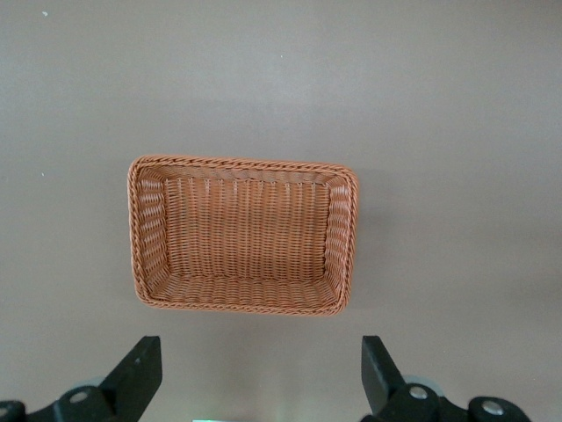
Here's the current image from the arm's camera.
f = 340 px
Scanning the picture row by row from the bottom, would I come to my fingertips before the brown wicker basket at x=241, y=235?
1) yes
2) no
1
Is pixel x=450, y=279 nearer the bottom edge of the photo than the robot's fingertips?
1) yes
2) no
2
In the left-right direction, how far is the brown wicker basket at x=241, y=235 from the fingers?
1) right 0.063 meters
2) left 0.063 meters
2
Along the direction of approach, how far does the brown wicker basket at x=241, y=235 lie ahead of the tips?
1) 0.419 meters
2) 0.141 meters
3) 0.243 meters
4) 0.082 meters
1
